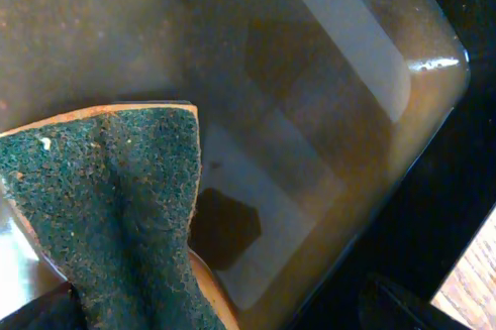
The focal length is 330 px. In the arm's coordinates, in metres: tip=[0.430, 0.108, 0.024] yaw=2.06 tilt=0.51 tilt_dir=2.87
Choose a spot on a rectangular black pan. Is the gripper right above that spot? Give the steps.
Rectangular black pan: pixel (339, 122)
Going straight down, the gripper lands at: (200, 256)
Offset right in the image: about 0.059 m
Offset up in the image: about 0.051 m
Image right, in the arm's axes = (cos(yaw), sin(yaw)) = (cos(2.06), sin(2.06)) = (-0.470, 0.883)
Image up, in the arm's axes = (-sin(yaw), cos(yaw)) = (-0.883, -0.470)
Move = offset right * image right + offset up * image up = 0.059 * (-0.470, 0.883) + 0.051 * (-0.883, -0.470) = (-0.073, 0.028) m
Target = tip + move = (0.430, 0.108) + (-0.073, 0.028) = (0.357, 0.136) m
Distance to move = sqrt((-0.073)^2 + 0.028^2) = 0.078 m
Lined up (within 0.02 m)? 0.078 >= 0.02, so no
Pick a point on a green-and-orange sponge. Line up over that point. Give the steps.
Green-and-orange sponge: pixel (116, 213)
Going straight down, the gripper lands at: (200, 256)
Offset right in the image: about -0.029 m
Offset up in the image: about 0.024 m
Image right, in the arm's axes = (cos(yaw), sin(yaw)) = (cos(2.06), sin(2.06)) = (-0.470, 0.883)
Image up, in the arm's axes = (-sin(yaw), cos(yaw)) = (-0.883, -0.470)
Move = offset right * image right + offset up * image up = -0.029 * (-0.470, 0.883) + 0.024 * (-0.883, -0.470) = (-0.008, -0.037) m
Target = tip + move = (0.430, 0.108) + (-0.008, -0.037) = (0.422, 0.071) m
Distance to move = sqrt((-0.008)^2 + (-0.037)^2) = 0.038 m
Lined up before moving (within 0.02 m)? 0.038 >= 0.02, so no
